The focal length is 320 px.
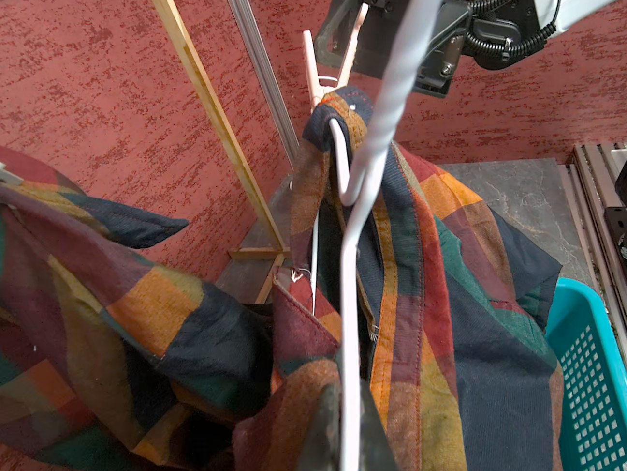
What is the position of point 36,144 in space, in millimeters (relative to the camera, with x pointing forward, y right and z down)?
(461, -362, -114)

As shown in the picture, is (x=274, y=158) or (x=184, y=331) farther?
(x=274, y=158)

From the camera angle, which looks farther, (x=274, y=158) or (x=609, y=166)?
(x=274, y=158)

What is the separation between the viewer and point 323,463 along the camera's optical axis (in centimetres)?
6.7

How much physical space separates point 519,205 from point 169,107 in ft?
2.321

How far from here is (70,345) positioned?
0.207 m

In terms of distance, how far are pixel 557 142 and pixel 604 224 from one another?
0.840 feet

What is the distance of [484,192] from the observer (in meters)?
0.678

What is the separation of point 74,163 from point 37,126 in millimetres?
58

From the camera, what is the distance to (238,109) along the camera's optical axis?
797 mm

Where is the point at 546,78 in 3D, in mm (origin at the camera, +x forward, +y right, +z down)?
(620, 492, -309)

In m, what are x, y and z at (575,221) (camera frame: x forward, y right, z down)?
(0.554, 0.485, -0.023)

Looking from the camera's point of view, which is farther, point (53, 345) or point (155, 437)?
point (155, 437)

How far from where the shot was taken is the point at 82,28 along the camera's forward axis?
0.495m

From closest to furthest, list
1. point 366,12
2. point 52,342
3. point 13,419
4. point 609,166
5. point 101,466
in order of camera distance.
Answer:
point 52,342 < point 366,12 < point 13,419 < point 101,466 < point 609,166

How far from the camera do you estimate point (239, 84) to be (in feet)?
2.603

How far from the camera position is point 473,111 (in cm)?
72.1

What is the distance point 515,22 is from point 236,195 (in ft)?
2.123

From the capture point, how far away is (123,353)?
20.9 centimetres

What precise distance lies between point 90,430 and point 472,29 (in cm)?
56.4

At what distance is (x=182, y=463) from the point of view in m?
0.318

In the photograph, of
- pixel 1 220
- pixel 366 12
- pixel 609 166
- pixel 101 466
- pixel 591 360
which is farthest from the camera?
pixel 609 166

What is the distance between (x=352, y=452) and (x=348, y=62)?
0.271m
